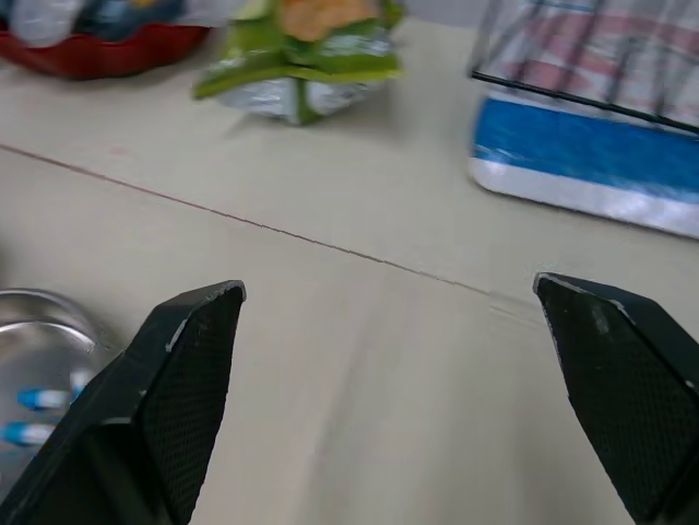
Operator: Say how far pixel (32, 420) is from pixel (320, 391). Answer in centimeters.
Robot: 12.5 cm
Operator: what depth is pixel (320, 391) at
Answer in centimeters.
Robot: 19.4 cm
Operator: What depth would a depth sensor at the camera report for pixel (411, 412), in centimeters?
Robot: 18.7 cm
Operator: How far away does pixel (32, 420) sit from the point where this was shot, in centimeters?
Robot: 18.3 cm
